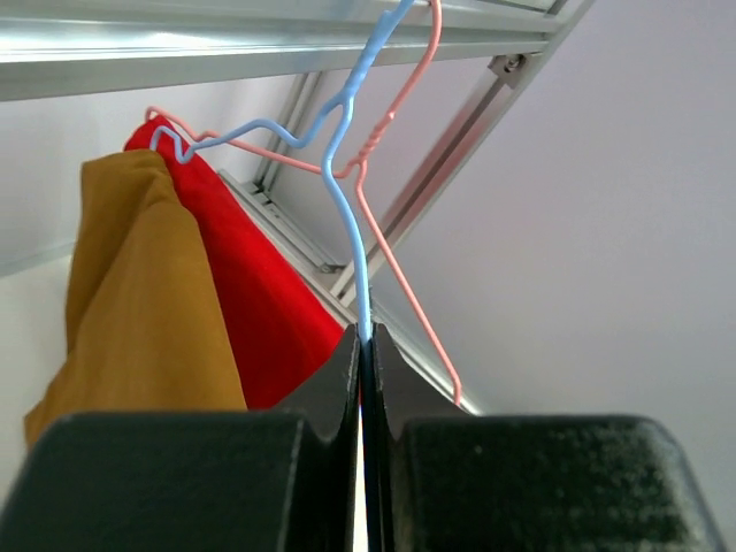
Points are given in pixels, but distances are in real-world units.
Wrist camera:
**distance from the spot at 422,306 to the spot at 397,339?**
8.7 centimeters

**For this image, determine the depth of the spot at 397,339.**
74.9 centimeters

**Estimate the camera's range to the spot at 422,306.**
79.9 centimeters

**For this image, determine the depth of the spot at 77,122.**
48.6 centimeters

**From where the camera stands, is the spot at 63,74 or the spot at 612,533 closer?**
the spot at 612,533

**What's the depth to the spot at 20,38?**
8.4 centimeters

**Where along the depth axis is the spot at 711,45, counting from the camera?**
46.4 centimeters

